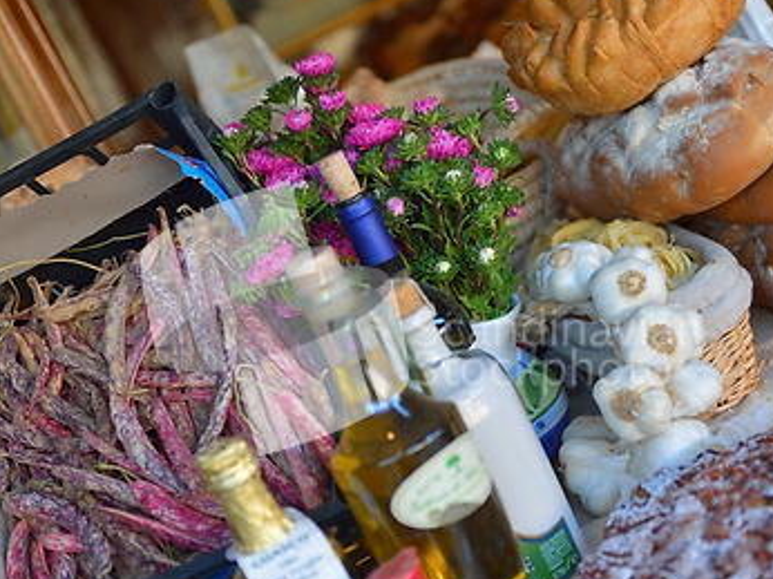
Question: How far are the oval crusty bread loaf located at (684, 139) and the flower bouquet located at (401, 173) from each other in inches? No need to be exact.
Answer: 9 inches

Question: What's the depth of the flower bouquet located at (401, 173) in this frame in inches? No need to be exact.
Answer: 43 inches

